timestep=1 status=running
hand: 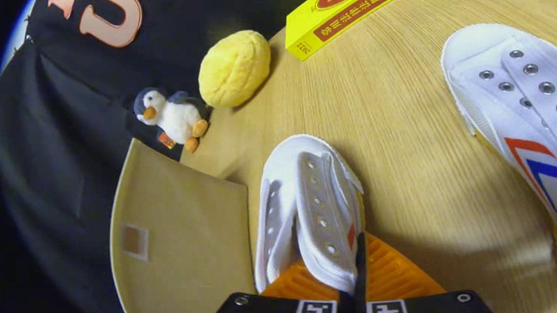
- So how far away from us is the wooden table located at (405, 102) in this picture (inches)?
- About 7.5 inches
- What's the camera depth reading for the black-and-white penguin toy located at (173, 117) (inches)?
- About 23.6 inches
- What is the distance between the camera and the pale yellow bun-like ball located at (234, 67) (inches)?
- About 15.8 inches
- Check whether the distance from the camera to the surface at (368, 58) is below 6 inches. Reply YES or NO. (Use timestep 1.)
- NO
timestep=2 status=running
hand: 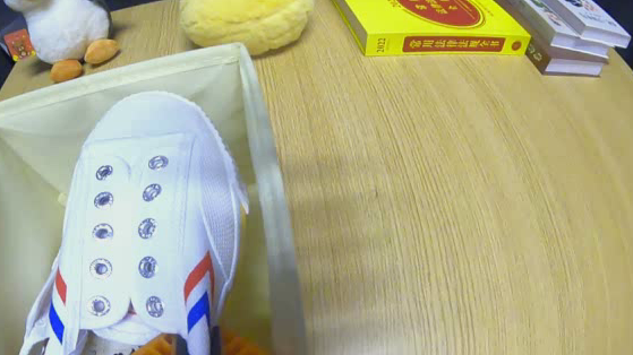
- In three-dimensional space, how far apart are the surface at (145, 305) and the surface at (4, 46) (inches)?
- About 20.4 inches
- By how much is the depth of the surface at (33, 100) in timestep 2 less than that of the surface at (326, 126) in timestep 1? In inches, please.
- 3.3 inches
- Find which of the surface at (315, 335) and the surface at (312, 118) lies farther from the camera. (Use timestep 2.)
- The surface at (312, 118)
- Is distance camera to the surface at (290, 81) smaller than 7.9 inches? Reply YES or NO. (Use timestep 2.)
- NO
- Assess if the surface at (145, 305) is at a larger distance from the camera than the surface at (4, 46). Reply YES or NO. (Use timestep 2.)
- NO
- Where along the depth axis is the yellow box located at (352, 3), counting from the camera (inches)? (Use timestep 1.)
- About 10.8 inches
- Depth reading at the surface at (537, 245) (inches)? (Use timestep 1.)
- About 2.9 inches
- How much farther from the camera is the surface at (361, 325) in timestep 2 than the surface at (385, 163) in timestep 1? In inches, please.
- 3.2 inches
